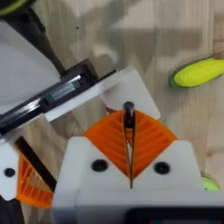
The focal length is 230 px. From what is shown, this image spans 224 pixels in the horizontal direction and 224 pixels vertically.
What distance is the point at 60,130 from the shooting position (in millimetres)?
409

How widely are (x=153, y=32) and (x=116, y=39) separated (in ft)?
0.192

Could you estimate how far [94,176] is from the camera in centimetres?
11.9

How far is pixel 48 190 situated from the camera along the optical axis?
249mm

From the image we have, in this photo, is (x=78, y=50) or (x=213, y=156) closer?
(x=78, y=50)

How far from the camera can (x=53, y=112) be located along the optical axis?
0.627 feet

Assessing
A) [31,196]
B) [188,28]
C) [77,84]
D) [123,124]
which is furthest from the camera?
[188,28]

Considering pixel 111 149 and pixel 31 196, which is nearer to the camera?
pixel 111 149

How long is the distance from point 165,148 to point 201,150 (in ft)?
0.964

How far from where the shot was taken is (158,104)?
38.0cm

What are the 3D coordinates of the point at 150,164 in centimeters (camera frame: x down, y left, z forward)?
(3.0, -2.2, 12.8)

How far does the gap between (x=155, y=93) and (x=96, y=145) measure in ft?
0.821

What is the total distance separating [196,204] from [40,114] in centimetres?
14.8

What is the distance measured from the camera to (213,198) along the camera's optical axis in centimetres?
9.9

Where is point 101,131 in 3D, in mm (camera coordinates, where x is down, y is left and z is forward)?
(14, 7, 159)

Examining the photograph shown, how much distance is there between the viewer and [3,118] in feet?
0.633

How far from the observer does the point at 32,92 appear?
0.176m

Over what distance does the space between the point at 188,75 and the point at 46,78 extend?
0.233 metres

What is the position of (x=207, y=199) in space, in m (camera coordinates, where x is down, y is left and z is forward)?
(0.039, -0.042, 0.098)

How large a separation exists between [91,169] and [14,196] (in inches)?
5.75

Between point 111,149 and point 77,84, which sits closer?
point 111,149

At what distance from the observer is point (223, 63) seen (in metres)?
0.330

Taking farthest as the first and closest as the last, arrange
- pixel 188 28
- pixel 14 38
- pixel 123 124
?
pixel 188 28 > pixel 123 124 > pixel 14 38
